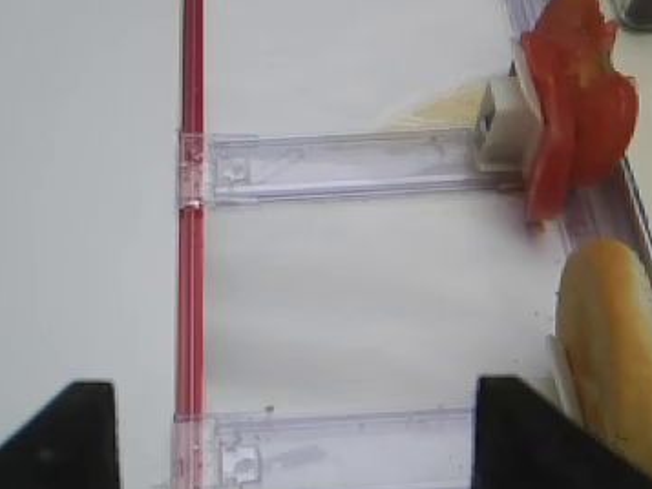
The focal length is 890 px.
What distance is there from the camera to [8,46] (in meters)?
0.44

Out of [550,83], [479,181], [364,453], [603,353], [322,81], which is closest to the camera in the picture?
[603,353]

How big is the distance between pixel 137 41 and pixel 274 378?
0.20m

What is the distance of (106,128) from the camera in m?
0.41

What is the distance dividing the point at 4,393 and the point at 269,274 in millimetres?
115

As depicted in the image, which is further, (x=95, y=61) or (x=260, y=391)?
(x=95, y=61)

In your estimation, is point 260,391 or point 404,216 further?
point 404,216

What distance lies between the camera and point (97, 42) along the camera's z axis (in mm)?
444

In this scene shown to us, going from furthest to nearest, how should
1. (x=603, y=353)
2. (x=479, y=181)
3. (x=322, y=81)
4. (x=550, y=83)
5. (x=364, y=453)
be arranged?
(x=322, y=81)
(x=479, y=181)
(x=550, y=83)
(x=364, y=453)
(x=603, y=353)

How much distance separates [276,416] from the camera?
34.2 centimetres

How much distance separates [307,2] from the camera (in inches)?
18.11

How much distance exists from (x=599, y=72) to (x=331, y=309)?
146mm

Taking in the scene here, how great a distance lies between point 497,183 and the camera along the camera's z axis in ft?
1.31

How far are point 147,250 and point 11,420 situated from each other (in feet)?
0.29

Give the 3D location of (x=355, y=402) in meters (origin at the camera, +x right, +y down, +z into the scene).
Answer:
(0.011, 0.061, 0.345)

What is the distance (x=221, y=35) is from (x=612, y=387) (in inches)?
10.82

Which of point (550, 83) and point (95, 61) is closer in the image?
point (550, 83)

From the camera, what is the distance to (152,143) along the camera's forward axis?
1.347 ft

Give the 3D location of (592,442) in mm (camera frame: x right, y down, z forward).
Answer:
(29, 21, 98)

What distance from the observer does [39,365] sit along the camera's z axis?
1.154 feet

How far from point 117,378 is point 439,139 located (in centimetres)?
18.0

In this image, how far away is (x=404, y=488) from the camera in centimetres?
32.8

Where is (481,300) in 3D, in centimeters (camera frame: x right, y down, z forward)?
(6.4, 2.3, 37.0)
